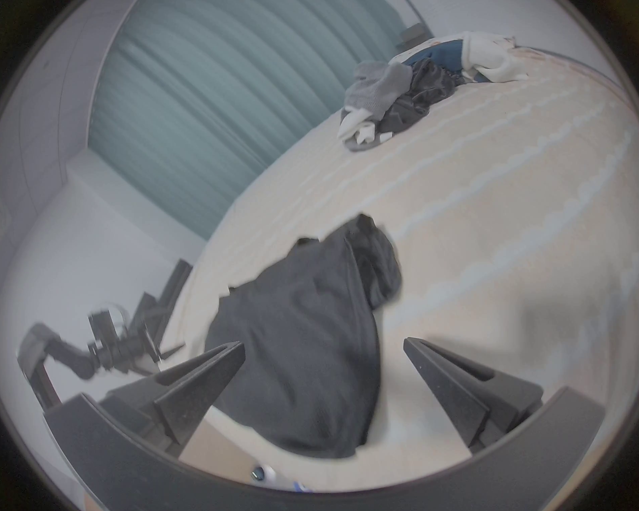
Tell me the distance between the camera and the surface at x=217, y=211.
1.998 m
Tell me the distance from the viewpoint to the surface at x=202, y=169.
1.559 m
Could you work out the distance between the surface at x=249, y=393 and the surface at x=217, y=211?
2.326 m
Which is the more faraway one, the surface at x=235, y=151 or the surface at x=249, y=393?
the surface at x=235, y=151
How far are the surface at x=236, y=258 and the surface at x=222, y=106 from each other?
1.567 m
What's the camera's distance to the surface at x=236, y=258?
0.462 m
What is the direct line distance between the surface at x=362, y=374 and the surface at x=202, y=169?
2.192 m
